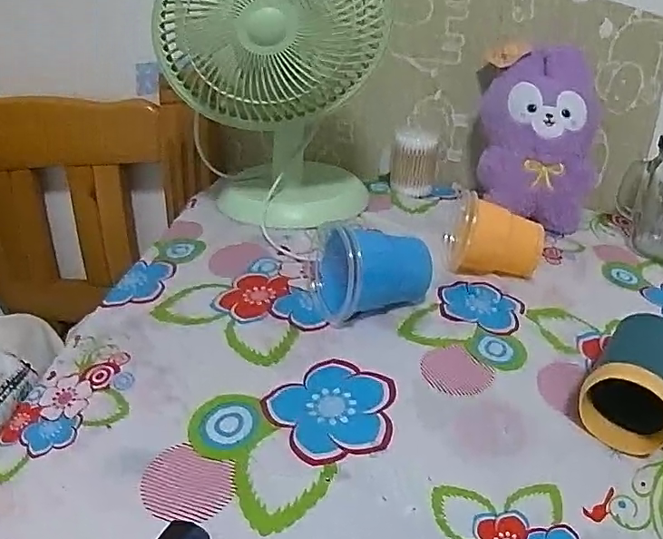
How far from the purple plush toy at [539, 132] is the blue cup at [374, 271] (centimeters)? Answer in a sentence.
Going straight from the blue cup at [374, 271] to the purple plush toy at [539, 132] covers 29.9 cm.
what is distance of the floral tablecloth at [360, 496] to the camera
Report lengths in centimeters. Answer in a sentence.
The floral tablecloth at [360, 496] is at a depth of 28.8 cm.
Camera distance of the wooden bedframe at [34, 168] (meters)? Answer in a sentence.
The wooden bedframe at [34, 168] is at a depth of 0.767 m.
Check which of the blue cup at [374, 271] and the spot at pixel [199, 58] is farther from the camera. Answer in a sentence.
For the blue cup at [374, 271] versus the spot at pixel [199, 58], the deeper object is the spot at pixel [199, 58].
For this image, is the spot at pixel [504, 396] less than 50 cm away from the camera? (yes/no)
Yes.
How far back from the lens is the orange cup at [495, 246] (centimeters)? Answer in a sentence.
The distance from the camera to the orange cup at [495, 246] is 48.2 cm.
